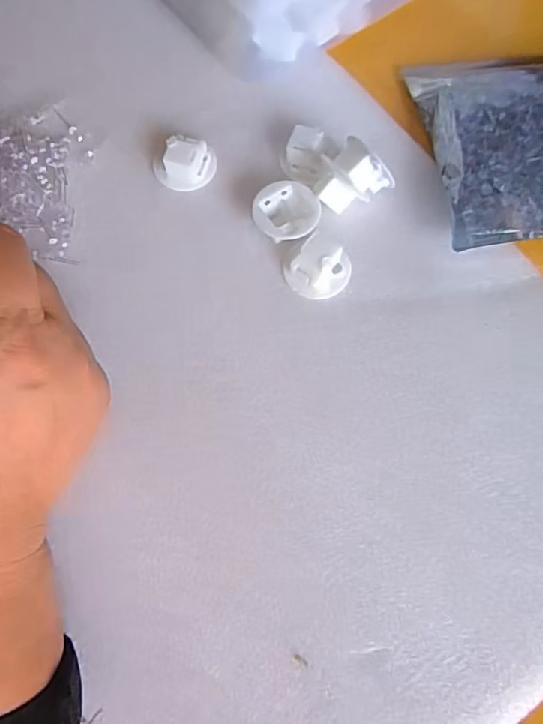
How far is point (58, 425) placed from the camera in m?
0.172

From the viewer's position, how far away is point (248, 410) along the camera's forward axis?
0.253 meters

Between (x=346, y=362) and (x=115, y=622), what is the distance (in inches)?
5.98

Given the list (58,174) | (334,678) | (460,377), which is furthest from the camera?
(58,174)

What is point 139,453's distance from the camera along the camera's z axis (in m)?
0.241

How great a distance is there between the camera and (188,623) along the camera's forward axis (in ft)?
0.736

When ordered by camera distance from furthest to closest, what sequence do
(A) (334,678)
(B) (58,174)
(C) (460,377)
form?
(B) (58,174) → (C) (460,377) → (A) (334,678)

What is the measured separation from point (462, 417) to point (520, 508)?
0.151ft

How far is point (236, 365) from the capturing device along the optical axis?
0.261 metres

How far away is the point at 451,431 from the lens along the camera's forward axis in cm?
25.0

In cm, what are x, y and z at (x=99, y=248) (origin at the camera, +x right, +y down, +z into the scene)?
(-8.8, -5.7, 27.9)

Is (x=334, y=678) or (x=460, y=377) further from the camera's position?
(x=460, y=377)

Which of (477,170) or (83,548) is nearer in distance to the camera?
(83,548)

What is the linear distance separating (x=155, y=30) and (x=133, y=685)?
342 mm

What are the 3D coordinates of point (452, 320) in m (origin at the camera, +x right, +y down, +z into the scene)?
(0.088, -0.019, 0.266)

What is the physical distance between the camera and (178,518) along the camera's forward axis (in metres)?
0.236

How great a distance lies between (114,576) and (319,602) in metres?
0.088

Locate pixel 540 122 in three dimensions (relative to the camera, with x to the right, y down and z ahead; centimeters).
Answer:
(13.6, -11.9, 28.0)

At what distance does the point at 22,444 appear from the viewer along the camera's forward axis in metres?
0.163

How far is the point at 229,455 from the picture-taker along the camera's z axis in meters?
0.245

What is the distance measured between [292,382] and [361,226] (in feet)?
0.295

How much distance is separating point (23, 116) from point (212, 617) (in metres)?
0.274

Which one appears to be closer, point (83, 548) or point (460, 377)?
point (83, 548)
